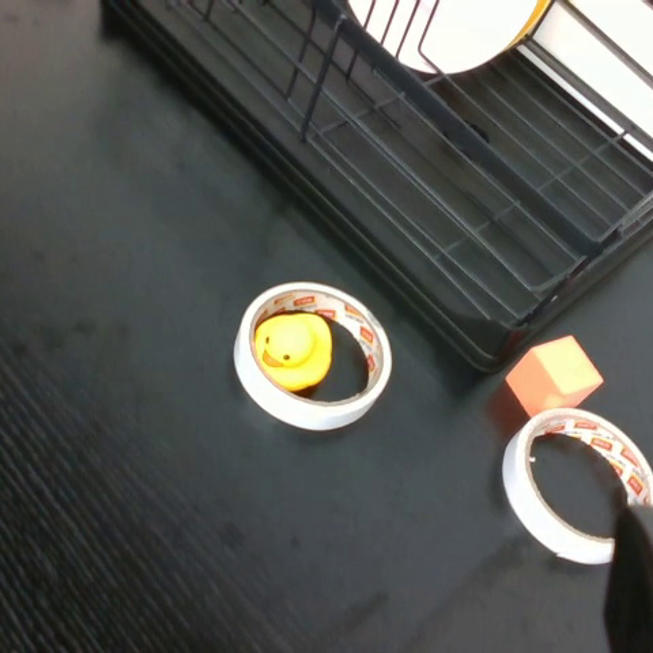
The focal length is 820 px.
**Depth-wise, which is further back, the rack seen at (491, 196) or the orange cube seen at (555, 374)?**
the rack

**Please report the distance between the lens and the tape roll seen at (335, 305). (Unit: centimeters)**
51.1 cm

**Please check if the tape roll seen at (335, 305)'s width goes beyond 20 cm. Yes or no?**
no

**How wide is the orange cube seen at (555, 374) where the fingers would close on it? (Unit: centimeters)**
5.0 cm

